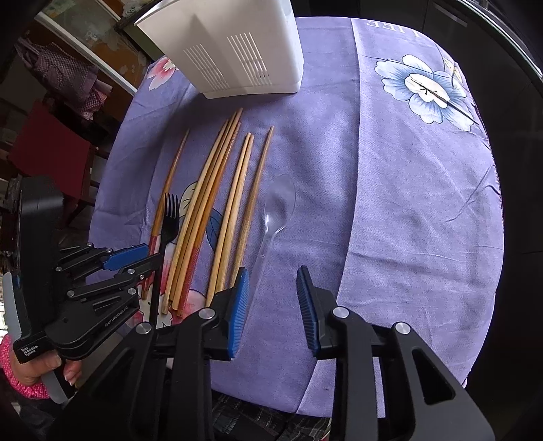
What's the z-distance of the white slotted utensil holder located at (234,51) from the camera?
15.1 centimeters
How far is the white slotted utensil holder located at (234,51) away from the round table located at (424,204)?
23.4 centimeters
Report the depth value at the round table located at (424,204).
15.6 centimeters
